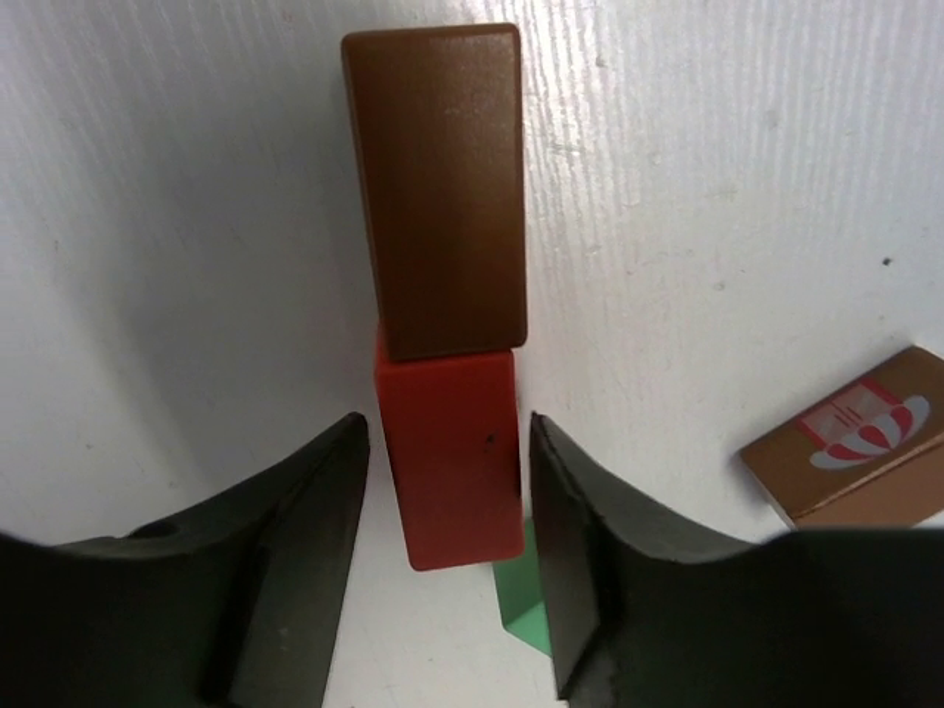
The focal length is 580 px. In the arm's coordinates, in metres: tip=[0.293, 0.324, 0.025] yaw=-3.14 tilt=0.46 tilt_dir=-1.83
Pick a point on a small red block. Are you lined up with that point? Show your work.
Small red block: pixel (447, 409)
Spot straight below the gripper: (447, 427)
Error right in the image ≈ -0.002 m
Error up in the image ≈ 0.017 m
Image right, in the arm's axes = (cos(yaw), sin(yaw)) = (cos(-3.14), sin(-3.14)) = (-1.000, -0.002)
Image up, in the arm's axes = (-sin(yaw), cos(yaw)) = (0.002, -1.000)
Move = error right × image right + error up × image up = -0.002 × (-1.000, -0.002) + 0.017 × (0.002, -1.000) = (0.002, -0.017) m
New position = tip + move = (0.293, 0.324) + (0.002, -0.017) = (0.295, 0.307) m
Length of the move = √(0.002² + (-0.017)²) = 0.017 m
Lined up (within 0.02 m)? 0.017 < 0.02, so yes
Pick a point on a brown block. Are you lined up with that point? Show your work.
Brown block: pixel (434, 95)
Spot straight below the gripper: (447, 427)
Error right in the image ≈ -0.004 m
Error up in the image ≈ 0.079 m
Image right, in the arm's axes = (cos(yaw), sin(yaw)) = (cos(-3.14), sin(-3.14)) = (-1.000, -0.002)
Image up, in the arm's axes = (-sin(yaw), cos(yaw)) = (0.002, -1.000)
Move = error right × image right + error up × image up = -0.004 × (-1.000, -0.002) + 0.079 × (0.002, -1.000) = (0.004, -0.079) m
New position = tip + move = (0.293, 0.324) + (0.004, -0.079) = (0.297, 0.245) m
Length of the move = √(0.004² + (-0.079)²) = 0.079 m
Lined up (within 0.02 m)? 0.079 ≥ 0.02, so no
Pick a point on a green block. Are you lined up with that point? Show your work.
Green block: pixel (516, 575)
Spot straight below the gripper: (447, 427)
Error right in the image ≈ 0.019 m
Error up in the image ≈ -0.049 m
Image right, in the arm's axes = (cos(yaw), sin(yaw)) = (cos(-3.14), sin(-3.14)) = (-1.000, -0.002)
Image up, in the arm's axes = (-sin(yaw), cos(yaw)) = (0.002, -1.000)
Move = error right × image right + error up × image up = 0.019 × (-1.000, -0.002) + (-0.049) × (0.002, -1.000) = (-0.019, 0.049) m
New position = tip + move = (0.293, 0.324) + (-0.019, 0.049) = (0.274, 0.373) m
Length of the move = √((-0.019)² + 0.049²) = 0.053 m
Lined up (within 0.02 m)? 0.053 ≥ 0.02, so no
